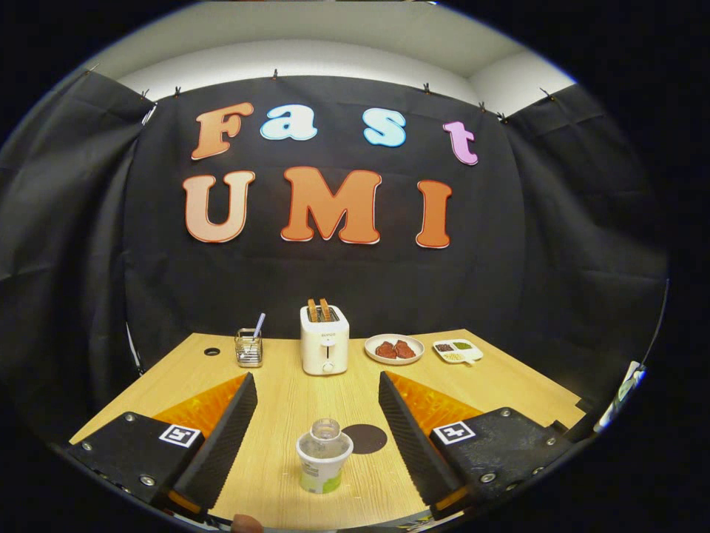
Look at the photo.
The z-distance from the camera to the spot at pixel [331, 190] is 0.825 m.
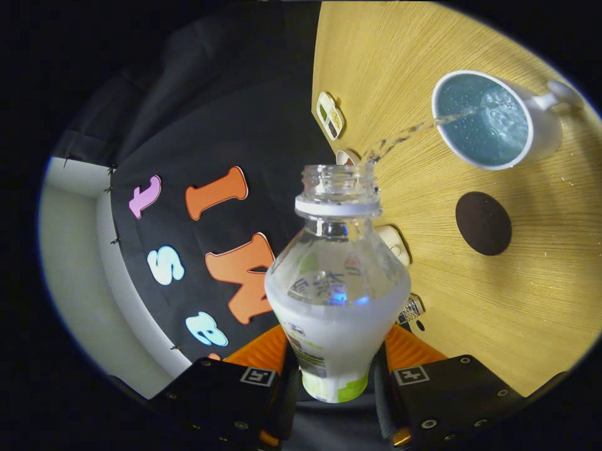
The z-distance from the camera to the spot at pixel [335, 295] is 0.069 m.
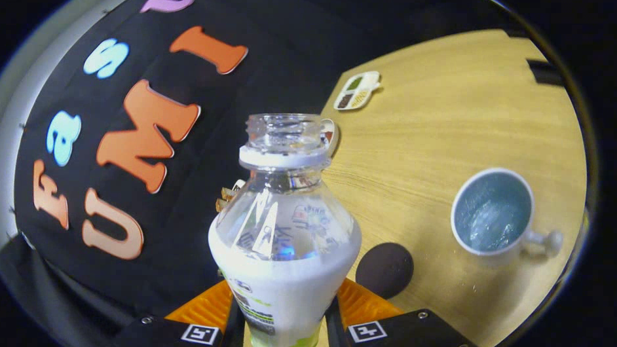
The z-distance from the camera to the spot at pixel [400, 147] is 0.412 m.
